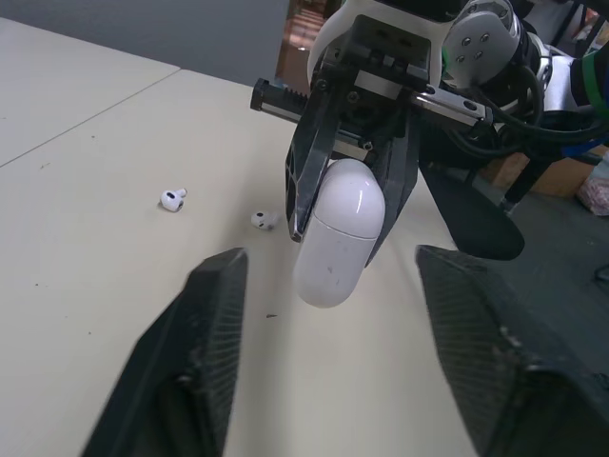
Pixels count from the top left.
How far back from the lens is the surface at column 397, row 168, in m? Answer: 0.140 m
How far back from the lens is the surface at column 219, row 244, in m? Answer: 0.270 m
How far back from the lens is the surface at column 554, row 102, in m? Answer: 0.269 m
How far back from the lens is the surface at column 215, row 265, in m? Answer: 0.085 m
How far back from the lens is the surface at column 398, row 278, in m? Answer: 0.290 m
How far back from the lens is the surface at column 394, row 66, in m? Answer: 0.146 m
